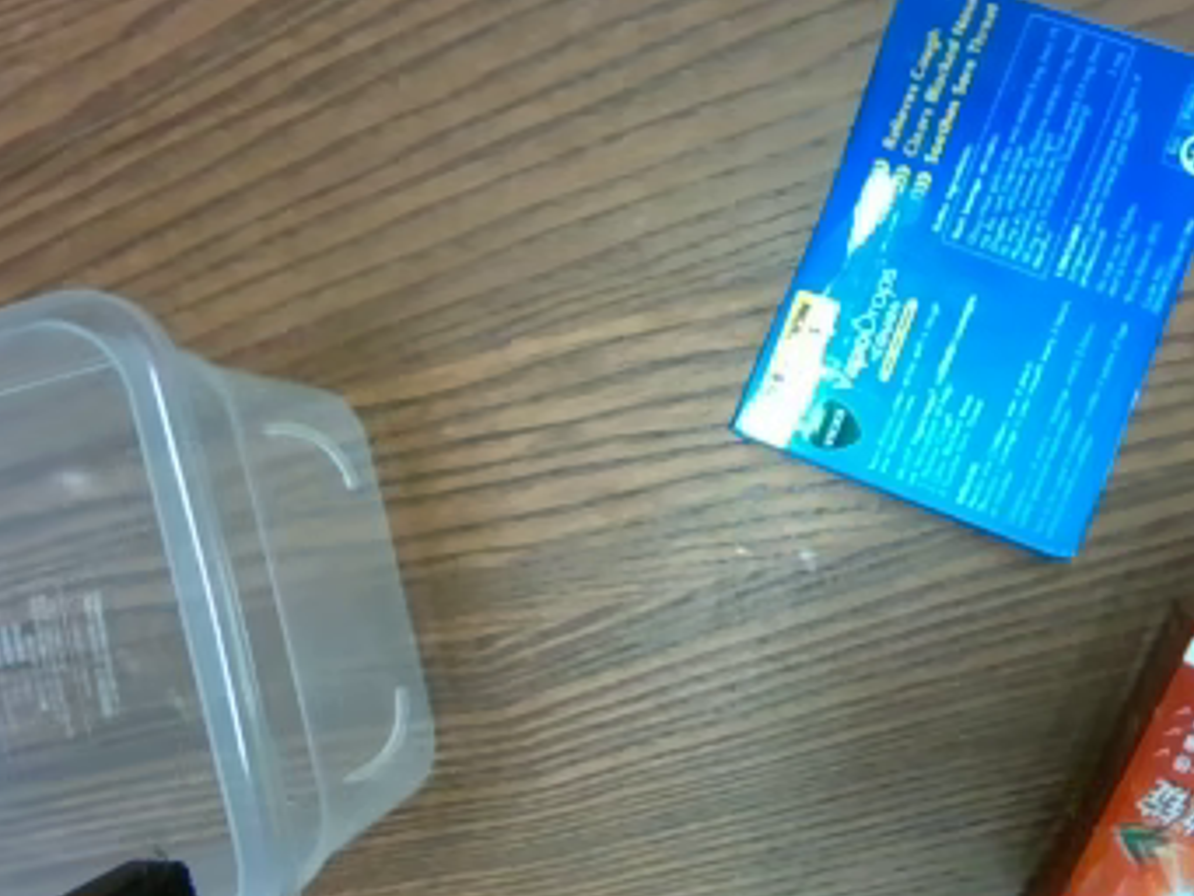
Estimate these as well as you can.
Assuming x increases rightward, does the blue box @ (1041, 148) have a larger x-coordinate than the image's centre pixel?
yes
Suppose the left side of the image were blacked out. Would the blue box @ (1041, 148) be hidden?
no
